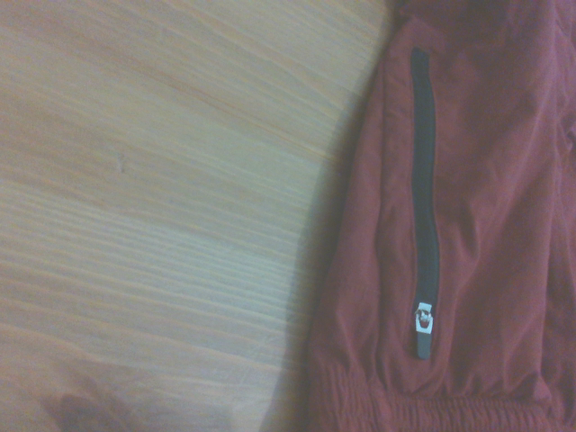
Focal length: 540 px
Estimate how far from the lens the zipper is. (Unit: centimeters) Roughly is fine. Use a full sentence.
Along the camera's viewing axis, the zipper is 23 cm out.
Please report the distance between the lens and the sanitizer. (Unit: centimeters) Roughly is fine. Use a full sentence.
No sanitizer in view, so I can't say.
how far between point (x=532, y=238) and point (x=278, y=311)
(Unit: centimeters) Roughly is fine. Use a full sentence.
Between point (x=532, y=238) and point (x=278, y=311), the distance is 13 cm.
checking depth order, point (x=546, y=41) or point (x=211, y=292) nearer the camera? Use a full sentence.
Comparing how far point (x=546, y=41) and point (x=211, y=292) are from the camera, the nearer is point (x=211, y=292).
